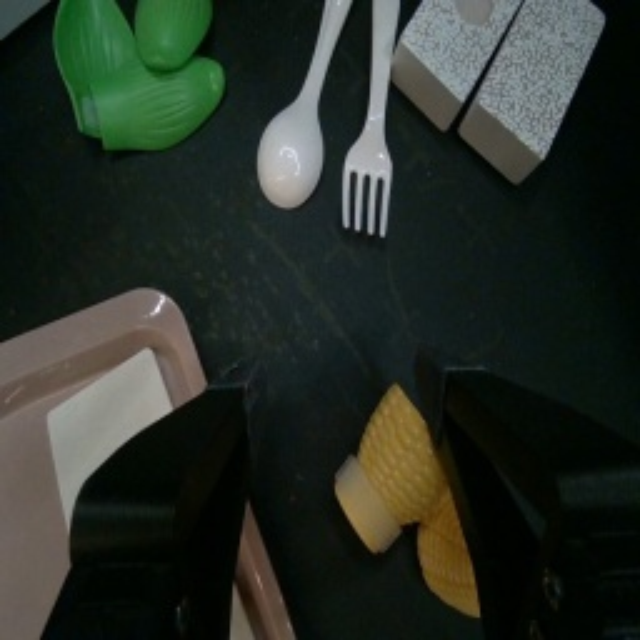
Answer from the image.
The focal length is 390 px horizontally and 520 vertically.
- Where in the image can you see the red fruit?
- I can't see the red fruit here.
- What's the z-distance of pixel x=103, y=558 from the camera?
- 7 cm
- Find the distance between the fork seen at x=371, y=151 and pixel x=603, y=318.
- 13 cm
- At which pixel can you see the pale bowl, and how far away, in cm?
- This photo doesn't show any pale bowl.
